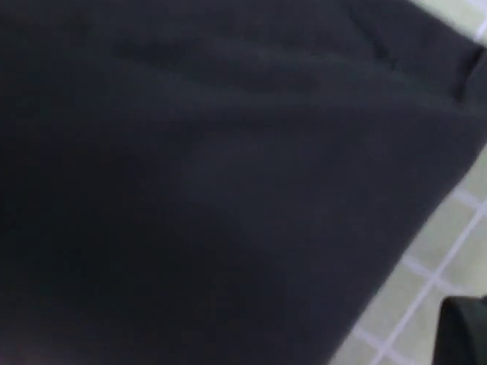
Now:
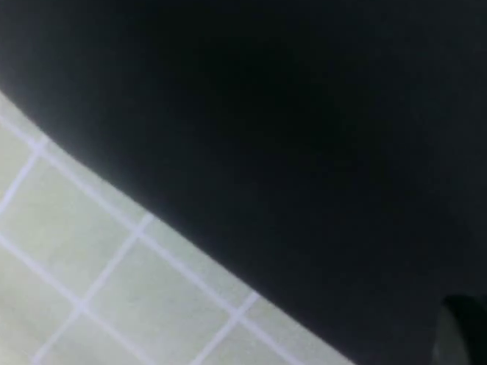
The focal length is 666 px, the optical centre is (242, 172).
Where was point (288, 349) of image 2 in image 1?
out of view
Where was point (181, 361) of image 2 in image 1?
out of view
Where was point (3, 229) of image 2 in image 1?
out of view
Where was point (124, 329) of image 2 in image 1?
out of view
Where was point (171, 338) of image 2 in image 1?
out of view
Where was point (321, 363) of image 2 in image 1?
out of view
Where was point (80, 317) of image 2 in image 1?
out of view
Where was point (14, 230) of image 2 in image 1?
out of view
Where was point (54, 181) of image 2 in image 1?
out of view
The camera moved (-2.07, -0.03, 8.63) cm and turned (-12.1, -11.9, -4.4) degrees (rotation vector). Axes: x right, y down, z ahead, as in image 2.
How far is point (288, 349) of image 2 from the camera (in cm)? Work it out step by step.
In image 1: out of view, so can't triangulate
Estimated depth ≈ 23.6 cm
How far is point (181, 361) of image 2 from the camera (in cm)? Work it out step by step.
In image 1: out of view, so can't triangulate
Estimated depth ≈ 24.4 cm
